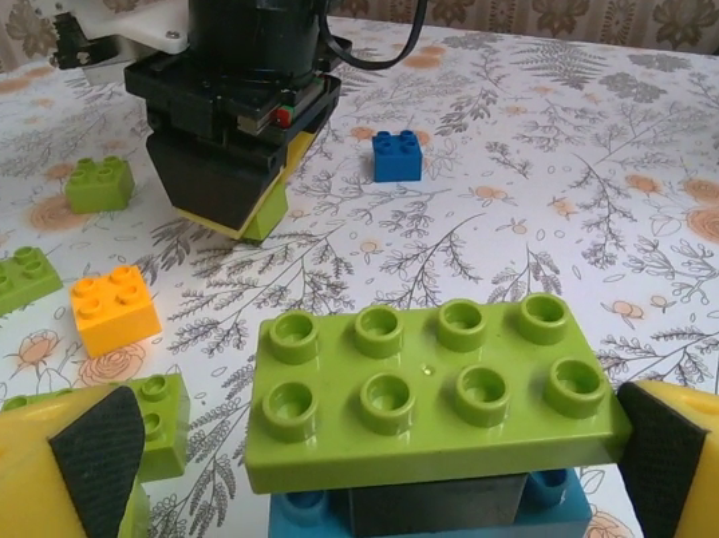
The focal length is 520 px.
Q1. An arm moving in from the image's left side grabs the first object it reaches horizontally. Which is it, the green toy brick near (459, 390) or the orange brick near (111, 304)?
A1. the orange brick

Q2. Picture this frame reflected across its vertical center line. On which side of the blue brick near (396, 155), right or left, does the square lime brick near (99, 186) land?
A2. right

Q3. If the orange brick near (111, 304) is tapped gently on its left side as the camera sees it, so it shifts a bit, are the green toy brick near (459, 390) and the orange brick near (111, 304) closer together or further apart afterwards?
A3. closer together

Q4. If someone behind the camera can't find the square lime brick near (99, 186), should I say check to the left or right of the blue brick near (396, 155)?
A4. left

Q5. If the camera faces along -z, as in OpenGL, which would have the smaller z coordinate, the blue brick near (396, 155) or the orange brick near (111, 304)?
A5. the blue brick

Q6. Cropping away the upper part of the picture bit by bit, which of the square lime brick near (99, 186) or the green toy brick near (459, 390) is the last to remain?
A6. the green toy brick

